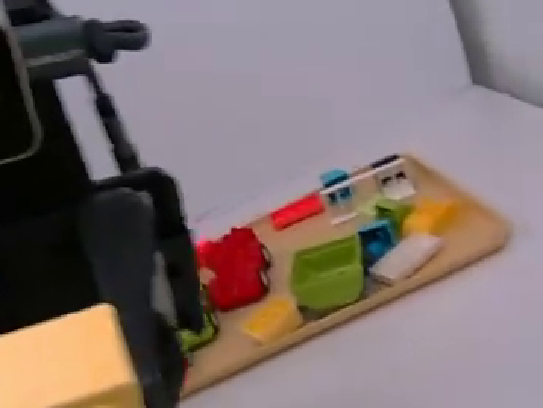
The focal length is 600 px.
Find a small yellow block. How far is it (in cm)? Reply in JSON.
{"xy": [278, 317], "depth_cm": 54.7}
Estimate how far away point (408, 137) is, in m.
0.80
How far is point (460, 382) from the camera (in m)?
0.42
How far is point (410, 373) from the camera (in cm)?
44.5
